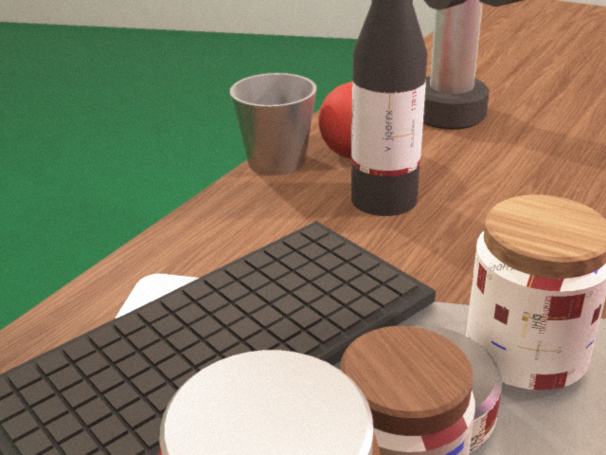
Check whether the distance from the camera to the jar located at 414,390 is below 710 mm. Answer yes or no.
yes
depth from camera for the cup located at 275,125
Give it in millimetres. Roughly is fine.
I'd say 687 mm.
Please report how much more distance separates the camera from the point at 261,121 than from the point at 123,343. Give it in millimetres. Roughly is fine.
That's about 190 mm.
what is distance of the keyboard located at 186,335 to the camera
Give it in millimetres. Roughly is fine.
Looks like 502 mm.
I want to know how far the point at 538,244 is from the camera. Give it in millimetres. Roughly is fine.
I'd say 432 mm.
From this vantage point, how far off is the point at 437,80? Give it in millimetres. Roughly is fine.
About 795 mm.
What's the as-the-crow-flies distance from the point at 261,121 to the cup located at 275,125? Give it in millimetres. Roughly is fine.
Roughly 13 mm in a straight line.
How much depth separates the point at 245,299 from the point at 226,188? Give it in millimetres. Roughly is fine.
I'd say 173 mm.
